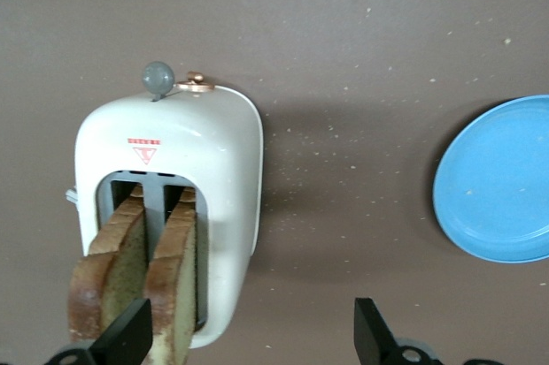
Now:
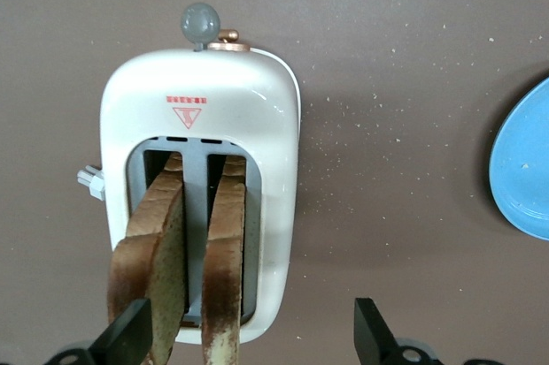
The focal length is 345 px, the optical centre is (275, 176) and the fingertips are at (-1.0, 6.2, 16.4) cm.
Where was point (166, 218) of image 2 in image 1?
[124, 239]
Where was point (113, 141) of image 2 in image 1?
[86, 173]
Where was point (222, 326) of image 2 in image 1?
[159, 330]
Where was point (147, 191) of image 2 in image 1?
[112, 215]
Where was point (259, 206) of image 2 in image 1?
[207, 229]
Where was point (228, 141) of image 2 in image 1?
[180, 175]
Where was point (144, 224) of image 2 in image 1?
[104, 244]
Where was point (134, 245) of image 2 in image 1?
[92, 261]
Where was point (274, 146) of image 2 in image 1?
[218, 179]
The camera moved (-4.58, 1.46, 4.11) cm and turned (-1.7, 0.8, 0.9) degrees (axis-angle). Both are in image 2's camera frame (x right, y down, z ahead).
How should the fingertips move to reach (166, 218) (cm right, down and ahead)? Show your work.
Match in image 1: (124, 239)
Lens distortion: small
Without the rotation = (124, 239) rotated by (1.7, -0.8, -0.9) degrees = (120, 231)
Shift in x = 120 - 166 = -46 px
Pixels from centre = 120 - 275 = -155 px
Depth = (focal length · move right - pixels from centre · move ahead) / shift = (345 · (-4.58) - (-155) · 4.11) / (-46) = (-1580.1 - (-637.05)) / (-46) = -943.05 / (-46) = 20.5 cm
Right of the camera = (x - centre x) · depth / focal length = (166 - 275) · 20.5 / 345 = -6.5 cm
Down from the camera = (y - centre y) · depth / focal length = (218 - 176) · 20.5 / 345 = 2.5 cm
Offset = (right, down, depth) - fingertips = (-6.5, 2.5, 20.5) - (-1.0, 6.2, 16.4) = (-5.5, -3.7, 4.1) cm
Between the fingers? no
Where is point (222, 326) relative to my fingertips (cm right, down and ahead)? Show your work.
Match in image 1: (159, 330)
Lens distortion: small
Without the rotation = (159, 330) rotated by (1.7, -0.8, -0.9) degrees = (157, 320)
Shift in x = 157 - 222 = -65 px
Pixels from centre = 157 - 275 = -118 px
Depth = (focal length · move right - pixels from centre · move ahead) / shift = (345 · (-4.58) - (-118) · 4.11) / (-65) = (-1580.1 - (-484.98)) / (-65) = -1095.12 / (-65) = 16.8 cm
Right of the camera ≈ -2.6 cm
Down from the camera ≈ 7.5 cm
Offset = (right, down, depth) - fingertips = (-2.6, 7.5, 16.8) - (-1.0, 6.2, 16.4) = (-1.6, 1.3, 0.4) cm
Between the fingers? maybe
